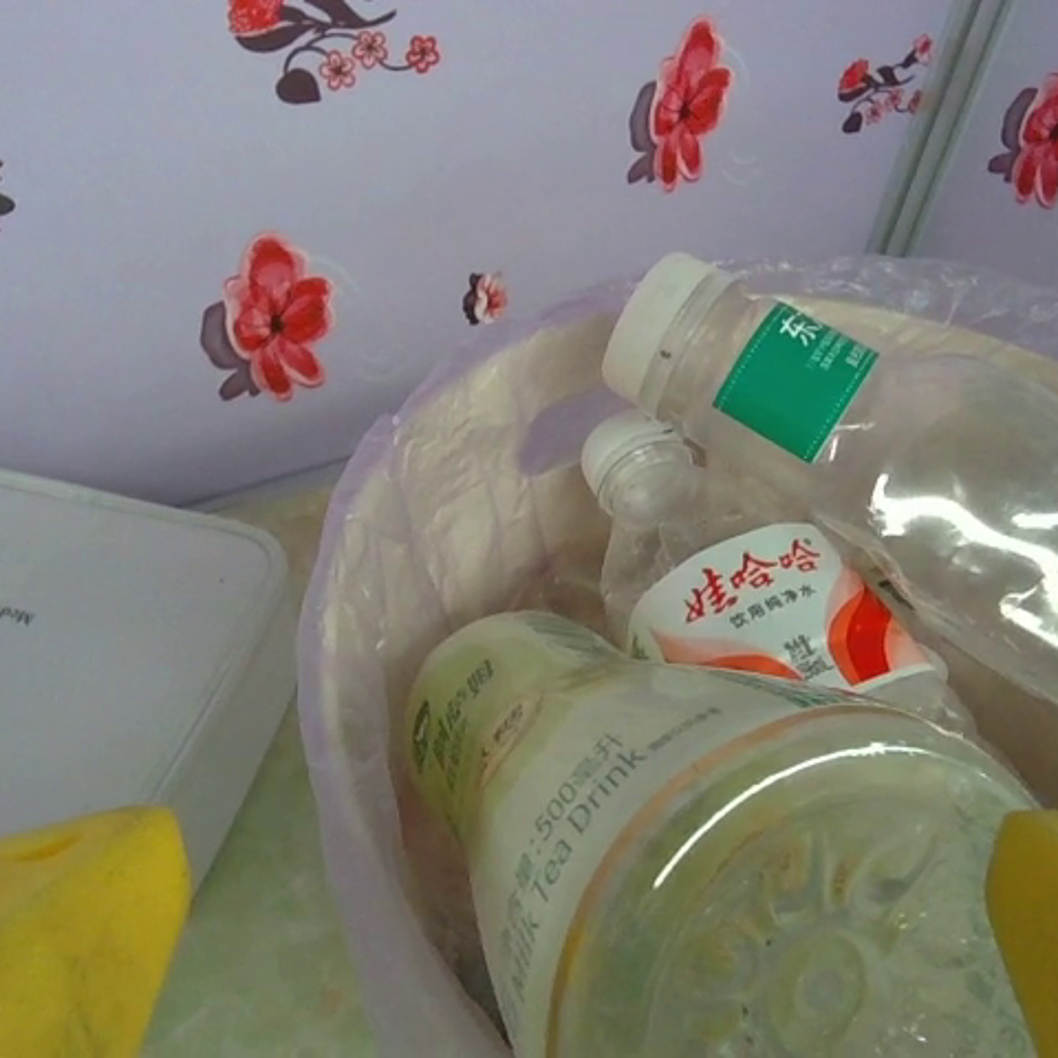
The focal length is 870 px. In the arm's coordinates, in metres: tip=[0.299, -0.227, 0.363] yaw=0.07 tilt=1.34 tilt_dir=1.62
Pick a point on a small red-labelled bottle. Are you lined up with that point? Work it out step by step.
Small red-labelled bottle: at (774, 620)
Spot straight below the gripper: (565, 889)
Error right in the picture ≈ 0.048 m
Error up in the picture ≈ 0.080 m
Picture right, in the arm's axes = (cos(yaw), sin(yaw)) = (cos(0.07), sin(0.07)) = (0.998, 0.070)
Picture up, in the arm's axes = (-sin(yaw), cos(yaw)) = (-0.070, 0.998)
Move = error right * picture right + error up * picture up = 0.048 * (0.998, 0.070) + 0.080 * (-0.070, 0.998) = (0.042, 0.083) m
New position = tip + move = (0.299, -0.227) + (0.042, 0.083) = (0.341, -0.144) m
Distance to move = sqrt(0.042^2 + 0.083^2) = 0.093 m
Lined up (within 0.02 m)? 0.093 >= 0.02, so no
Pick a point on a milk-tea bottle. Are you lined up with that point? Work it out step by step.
Milk-tea bottle: at (710, 816)
Spot straight below the gripper: (565, 889)
Error right in the picture ≈ 0.016 m
Error up in the picture ≈ 0.006 m
Picture right, in the arm's axes = (cos(yaw), sin(yaw)) = (cos(0.07), sin(0.07)) = (0.998, 0.070)
Picture up, in the arm's axes = (-sin(yaw), cos(yaw)) = (-0.070, 0.998)
Move = error right * picture right + error up * picture up = 0.016 * (0.998, 0.070) + 0.006 * (-0.070, 0.998) = (0.016, 0.007) m
New position = tip + move = (0.299, -0.227) + (0.016, 0.007) = (0.315, -0.220) m
Distance to move = sqrt(0.016^2 + 0.007^2) = 0.017 m
Lined up (within 0.02 m)? 0.017 < 0.02, so yes
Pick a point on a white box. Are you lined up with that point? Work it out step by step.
White box: at (47, 640)
Spot straight below the gripper: (565, 889)
Error right in the picture ≈ -0.227 m
Error up in the picture ≈ 0.205 m
Picture right, in the arm's axes = (cos(yaw), sin(yaw)) = (cos(0.07), sin(0.07)) = (0.998, 0.070)
Picture up, in the arm's axes = (-sin(yaw), cos(yaw)) = (-0.070, 0.998)
Move = error right * picture right + error up * picture up = -0.227 * (0.998, 0.070) + 0.205 * (-0.070, 0.998) = (-0.241, 0.189) m
New position = tip + move = (0.299, -0.227) + (-0.241, 0.189) = (0.058, -0.038) m
Distance to move = sqrt((-0.241)^2 + 0.189^2) = 0.306 m
Lined up (within 0.02 m)? 0.306 >= 0.02, so no
